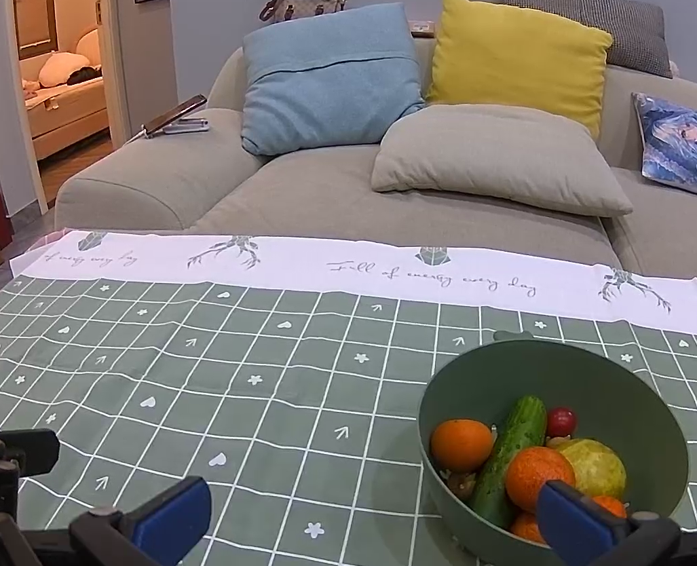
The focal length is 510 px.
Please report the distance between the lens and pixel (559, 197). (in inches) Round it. about 32 in
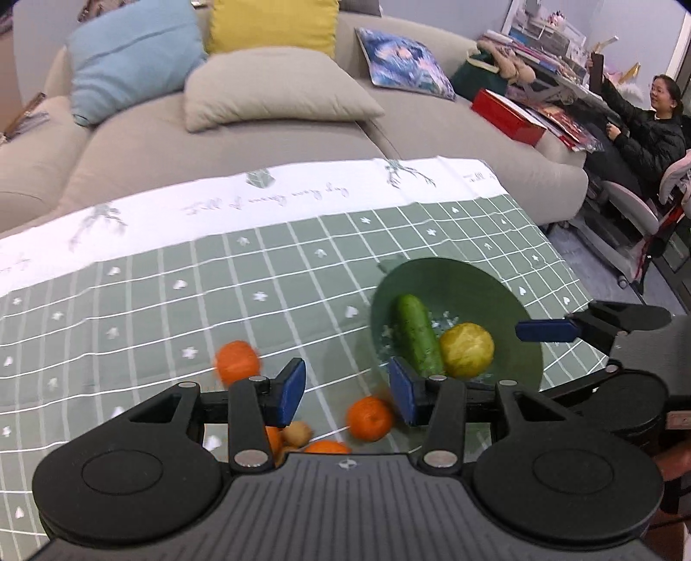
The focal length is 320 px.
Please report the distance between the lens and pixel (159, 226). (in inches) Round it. about 16 in
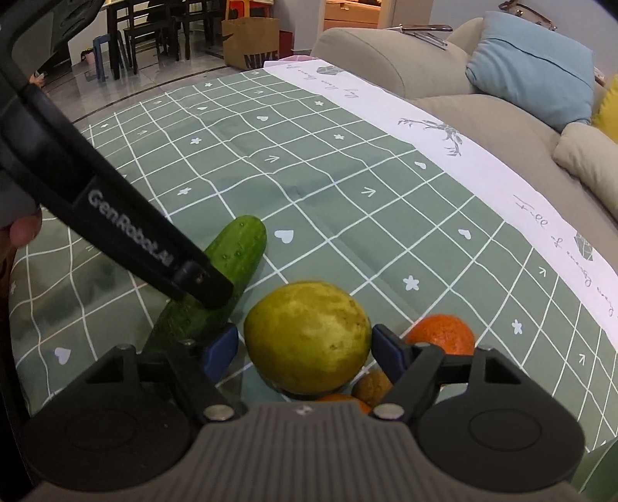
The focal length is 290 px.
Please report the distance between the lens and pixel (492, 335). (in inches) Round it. about 8 in
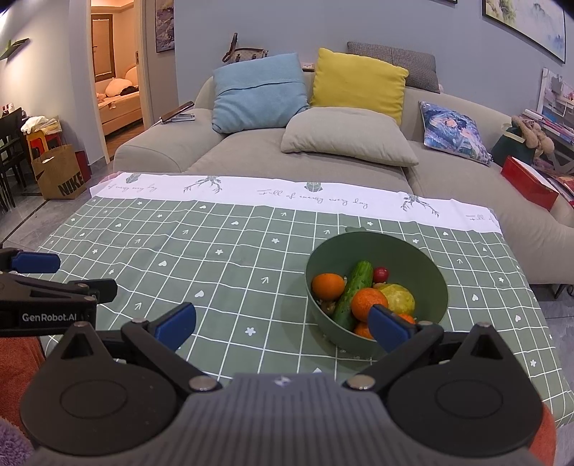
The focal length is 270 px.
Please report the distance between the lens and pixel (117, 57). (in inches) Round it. about 138 in
